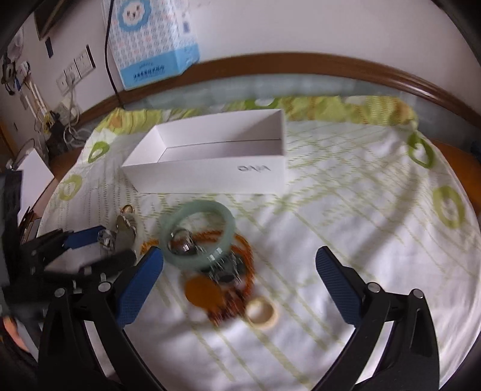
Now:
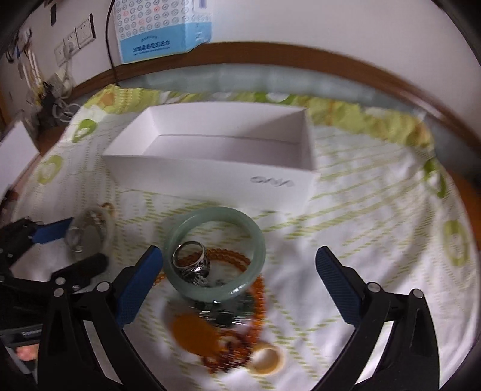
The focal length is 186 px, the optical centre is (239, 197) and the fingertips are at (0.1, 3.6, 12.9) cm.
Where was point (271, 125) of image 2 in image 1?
[256, 127]
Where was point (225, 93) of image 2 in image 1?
[219, 105]
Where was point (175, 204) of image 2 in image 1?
[184, 199]
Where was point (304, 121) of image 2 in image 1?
[281, 119]
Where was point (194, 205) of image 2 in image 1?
[198, 197]
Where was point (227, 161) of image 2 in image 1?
[216, 158]
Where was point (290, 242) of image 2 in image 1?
[276, 216]
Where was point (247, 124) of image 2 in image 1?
[236, 130]
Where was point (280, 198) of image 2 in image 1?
[263, 182]
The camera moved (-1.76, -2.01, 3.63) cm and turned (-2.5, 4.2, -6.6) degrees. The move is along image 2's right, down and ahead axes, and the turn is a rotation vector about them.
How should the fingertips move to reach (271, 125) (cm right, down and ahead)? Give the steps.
Same point in image 1: (256, 127)
Lens distortion: small
Without the rotation = (256, 127) rotated by (2.5, -4.2, 6.6) degrees = (251, 120)
Parallax in x = 251 - 271 = -20 px
Pixels from centre = 251 - 239 = 12 px
Depth = (focal length * move right - pixels from centre * move ahead) / parallax = (186 * (-1.76) - 12 * 3.63) / (-20) = (-327.36 - 43.56) / (-20) = -370.92 / (-20) = 18.5 cm
Right of the camera ≈ 3.5 cm
Down from the camera ≈ -7.6 cm
From the fingertips = (right, down, depth) - fingertips = (3.5, -7.6, 18.5) - (0.1, 3.6, 12.9) = (3.4, -11.2, 5.6) cm
If I closed now, would that point be between the fingertips? no
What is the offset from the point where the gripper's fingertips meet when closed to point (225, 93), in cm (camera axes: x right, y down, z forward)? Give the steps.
Same point in image 1: (219, 105)
Lens distortion: too large to triangulate
Depth by eye ≈ 28.3 cm
Right of the camera ≈ -2.4 cm
Down from the camera ≈ -17.9 cm
From the fingertips = (right, down, depth) - fingertips = (-2.4, -17.9, 28.3) - (0.1, 3.6, 12.9) = (-2.5, -21.5, 15.4) cm
If I closed now, would that point be between the fingertips? no
